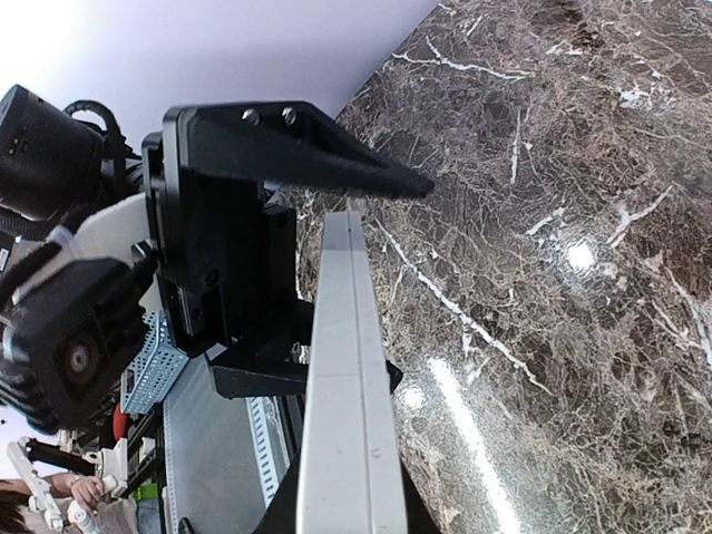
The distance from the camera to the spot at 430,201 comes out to 39.2 centimeters.
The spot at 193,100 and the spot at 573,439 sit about 66.4 centimeters from each other.
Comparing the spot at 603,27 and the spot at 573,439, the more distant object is the spot at 603,27.
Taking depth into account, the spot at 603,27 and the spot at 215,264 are 42.0 centimeters apart.
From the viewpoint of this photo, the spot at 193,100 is 55.1 centimeters away.
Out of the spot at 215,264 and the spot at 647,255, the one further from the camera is the spot at 647,255.
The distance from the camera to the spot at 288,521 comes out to 6.1 centimeters.
